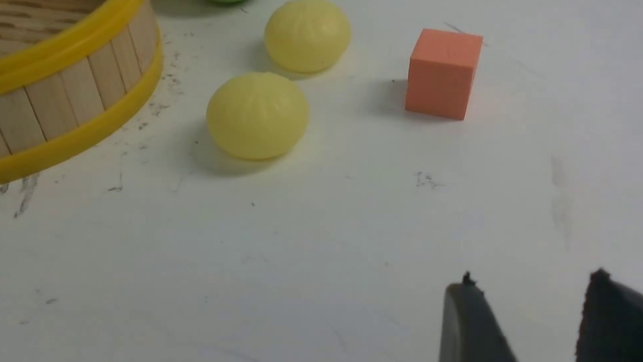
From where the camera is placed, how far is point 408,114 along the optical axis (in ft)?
1.148

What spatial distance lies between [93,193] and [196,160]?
5.6 centimetres

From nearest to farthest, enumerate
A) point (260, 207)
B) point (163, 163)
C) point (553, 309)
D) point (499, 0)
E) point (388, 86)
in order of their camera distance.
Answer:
1. point (553, 309)
2. point (260, 207)
3. point (163, 163)
4. point (388, 86)
5. point (499, 0)

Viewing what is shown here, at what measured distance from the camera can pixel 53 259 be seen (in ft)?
0.898

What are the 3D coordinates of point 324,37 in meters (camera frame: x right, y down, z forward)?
(0.002, -0.087, 0.365)

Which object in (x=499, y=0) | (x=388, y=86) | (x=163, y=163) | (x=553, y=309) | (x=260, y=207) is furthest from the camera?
(x=499, y=0)

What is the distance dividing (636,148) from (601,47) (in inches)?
3.96

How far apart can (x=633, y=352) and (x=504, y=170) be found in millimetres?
224

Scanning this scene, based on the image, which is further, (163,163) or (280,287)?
(163,163)

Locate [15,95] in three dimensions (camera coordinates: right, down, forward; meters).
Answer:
(-0.148, -0.042, 0.287)

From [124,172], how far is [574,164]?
0.235 metres

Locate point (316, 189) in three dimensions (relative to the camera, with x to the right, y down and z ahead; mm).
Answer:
(-3, 4, 306)

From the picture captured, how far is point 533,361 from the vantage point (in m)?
0.235

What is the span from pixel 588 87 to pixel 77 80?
29.1 cm

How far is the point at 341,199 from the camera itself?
11.80 inches

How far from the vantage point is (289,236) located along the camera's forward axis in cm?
28.3

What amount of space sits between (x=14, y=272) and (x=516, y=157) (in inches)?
10.00

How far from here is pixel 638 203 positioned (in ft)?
0.973

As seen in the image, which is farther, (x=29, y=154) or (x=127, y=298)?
(x=29, y=154)

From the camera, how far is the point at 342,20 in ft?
1.224

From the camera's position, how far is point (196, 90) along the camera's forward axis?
1.220 ft

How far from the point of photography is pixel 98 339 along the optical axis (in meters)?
0.243
